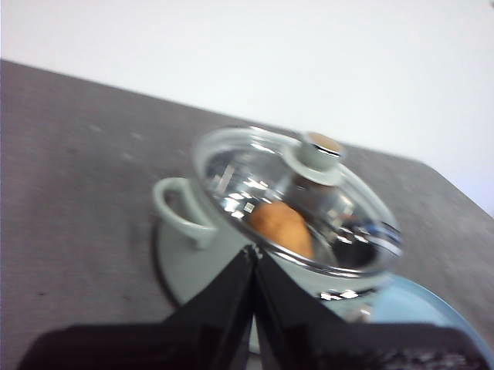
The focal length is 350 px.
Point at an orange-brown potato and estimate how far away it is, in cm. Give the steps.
Position in the image: (279, 223)
Opposite edges: (255, 209), (310, 239)
Size in the image = √((310 - 255)² + (239 - 209)²) = 63 px
Real size ≈ 7.0 cm
Depth = focal length × real size / size in the image = 350 × 7.0 / 63 = 38.9 cm
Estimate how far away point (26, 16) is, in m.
0.65
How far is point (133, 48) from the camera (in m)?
0.74
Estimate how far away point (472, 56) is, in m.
0.99
